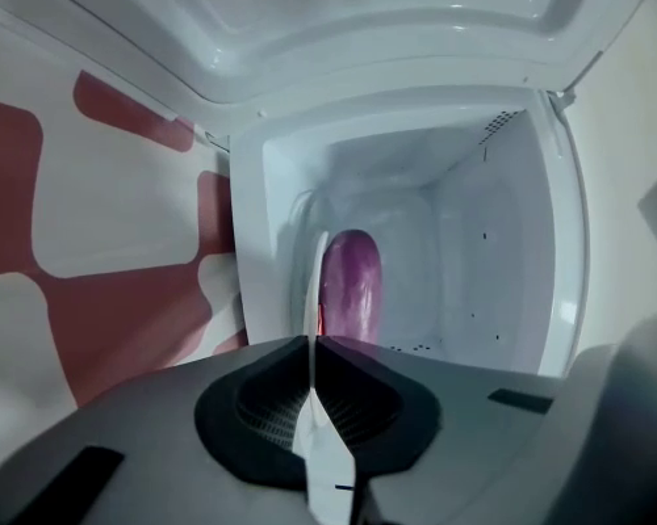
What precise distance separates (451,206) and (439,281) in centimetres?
13.2

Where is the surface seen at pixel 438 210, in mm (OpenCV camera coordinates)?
(190, -85, 313)

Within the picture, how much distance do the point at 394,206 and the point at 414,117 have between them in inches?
9.52

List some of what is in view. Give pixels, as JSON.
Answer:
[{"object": "white plate", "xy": [318, 267]}]

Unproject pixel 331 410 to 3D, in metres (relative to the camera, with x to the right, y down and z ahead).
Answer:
(0.003, 0.079, 0.095)

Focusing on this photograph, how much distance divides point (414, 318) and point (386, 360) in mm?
303

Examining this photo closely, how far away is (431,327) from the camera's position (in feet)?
1.12

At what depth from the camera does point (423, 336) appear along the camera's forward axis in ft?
1.14

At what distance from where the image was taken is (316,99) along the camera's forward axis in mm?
87

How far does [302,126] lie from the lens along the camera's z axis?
0.347 feet

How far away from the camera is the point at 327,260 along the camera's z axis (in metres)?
0.14

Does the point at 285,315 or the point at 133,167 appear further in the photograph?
the point at 285,315

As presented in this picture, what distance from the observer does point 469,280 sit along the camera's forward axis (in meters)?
0.25

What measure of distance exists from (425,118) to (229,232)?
163 millimetres

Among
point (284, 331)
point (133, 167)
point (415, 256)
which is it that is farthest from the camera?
point (415, 256)

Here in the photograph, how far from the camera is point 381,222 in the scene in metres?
0.34

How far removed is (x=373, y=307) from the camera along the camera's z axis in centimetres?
15.0
